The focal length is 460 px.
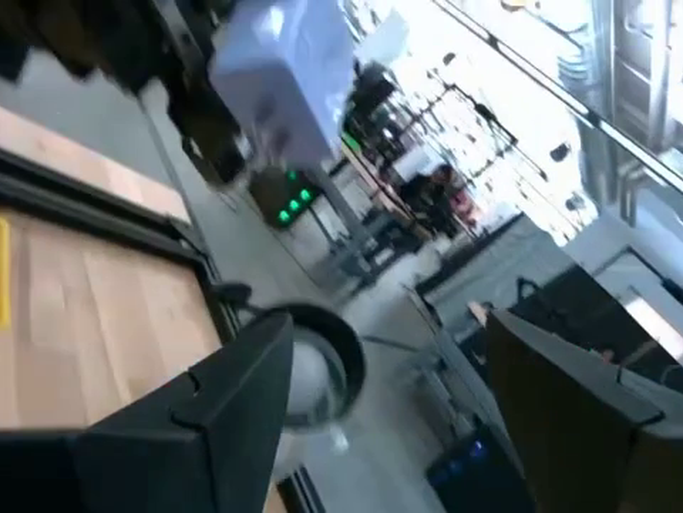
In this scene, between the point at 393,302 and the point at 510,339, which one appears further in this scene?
the point at 393,302

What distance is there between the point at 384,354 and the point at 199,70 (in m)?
3.57

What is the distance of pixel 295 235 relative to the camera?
3.94 m

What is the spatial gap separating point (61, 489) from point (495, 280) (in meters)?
4.07

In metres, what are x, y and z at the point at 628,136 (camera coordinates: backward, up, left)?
(-3.239, 0.862, -2.057)

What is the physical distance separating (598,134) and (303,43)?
4.14m

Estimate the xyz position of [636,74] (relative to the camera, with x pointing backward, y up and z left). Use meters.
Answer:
(-3.173, 1.277, -2.080)

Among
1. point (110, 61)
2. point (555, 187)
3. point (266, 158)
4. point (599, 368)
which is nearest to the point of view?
point (599, 368)

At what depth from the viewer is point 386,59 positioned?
3.74 meters

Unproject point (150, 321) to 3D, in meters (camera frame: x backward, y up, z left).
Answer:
(-0.512, -0.071, 0.210)

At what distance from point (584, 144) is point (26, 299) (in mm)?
4079

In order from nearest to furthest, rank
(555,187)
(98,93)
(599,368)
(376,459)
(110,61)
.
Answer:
1. (599,368)
2. (110,61)
3. (376,459)
4. (98,93)
5. (555,187)

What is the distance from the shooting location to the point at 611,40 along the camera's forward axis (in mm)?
3117

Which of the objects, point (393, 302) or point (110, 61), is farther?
point (393, 302)

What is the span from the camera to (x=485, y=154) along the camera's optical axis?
12.654 ft

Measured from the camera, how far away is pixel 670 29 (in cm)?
261.5

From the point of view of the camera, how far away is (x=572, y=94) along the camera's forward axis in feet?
11.59

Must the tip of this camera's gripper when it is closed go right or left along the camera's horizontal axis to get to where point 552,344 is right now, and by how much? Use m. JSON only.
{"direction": "right", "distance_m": 0.026}

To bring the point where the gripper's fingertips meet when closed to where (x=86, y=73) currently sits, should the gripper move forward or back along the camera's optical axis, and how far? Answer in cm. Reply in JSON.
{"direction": "forward", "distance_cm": 12.7}

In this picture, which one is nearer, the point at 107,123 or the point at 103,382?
the point at 103,382

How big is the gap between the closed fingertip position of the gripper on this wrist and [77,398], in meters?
0.37

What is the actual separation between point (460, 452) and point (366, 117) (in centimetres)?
265.6

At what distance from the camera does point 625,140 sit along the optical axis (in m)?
3.23

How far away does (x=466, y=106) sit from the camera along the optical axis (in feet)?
12.64

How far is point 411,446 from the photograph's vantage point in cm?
286.5

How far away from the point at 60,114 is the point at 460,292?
3.17 metres

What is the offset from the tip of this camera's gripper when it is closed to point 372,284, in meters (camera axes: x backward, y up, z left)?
(-3.942, -0.224, -0.257)
